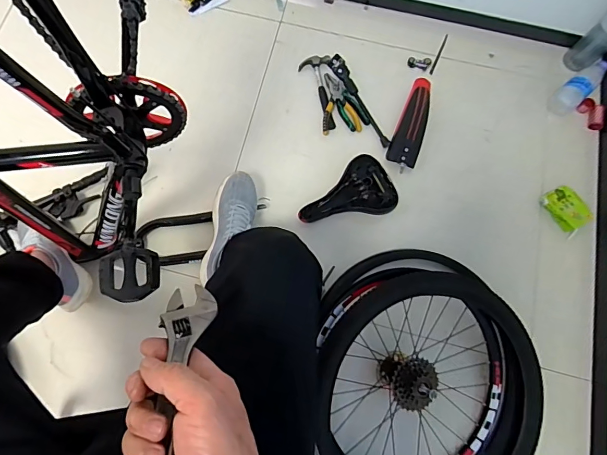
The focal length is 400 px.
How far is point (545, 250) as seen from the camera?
103.4cm

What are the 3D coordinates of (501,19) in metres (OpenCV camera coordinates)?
(0.539, -0.574, 1.150)

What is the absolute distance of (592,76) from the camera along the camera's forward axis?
1.115 metres

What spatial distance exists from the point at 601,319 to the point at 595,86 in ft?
1.921

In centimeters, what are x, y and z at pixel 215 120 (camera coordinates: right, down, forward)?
(-24.3, -29.3, 107.5)

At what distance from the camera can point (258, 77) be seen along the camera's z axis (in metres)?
1.122

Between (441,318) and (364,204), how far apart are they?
0.308 metres

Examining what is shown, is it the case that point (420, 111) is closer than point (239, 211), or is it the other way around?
point (239, 211)

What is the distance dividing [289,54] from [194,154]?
1.302ft

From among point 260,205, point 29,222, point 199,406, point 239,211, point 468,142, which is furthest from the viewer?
point 468,142

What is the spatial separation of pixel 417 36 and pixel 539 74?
0.348 m

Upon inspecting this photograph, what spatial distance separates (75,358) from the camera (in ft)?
2.964

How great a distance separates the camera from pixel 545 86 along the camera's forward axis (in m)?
1.161

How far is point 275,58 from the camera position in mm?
1131

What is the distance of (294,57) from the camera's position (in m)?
1.125

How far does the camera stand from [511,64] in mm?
1175

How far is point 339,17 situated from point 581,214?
0.821 m

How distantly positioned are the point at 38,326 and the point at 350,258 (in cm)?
76.6

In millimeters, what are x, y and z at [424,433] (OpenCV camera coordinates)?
(261, 452, 928)

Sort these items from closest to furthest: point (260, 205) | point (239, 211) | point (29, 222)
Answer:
point (29, 222)
point (239, 211)
point (260, 205)

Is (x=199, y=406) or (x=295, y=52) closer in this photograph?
(x=199, y=406)

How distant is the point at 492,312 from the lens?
3.082ft
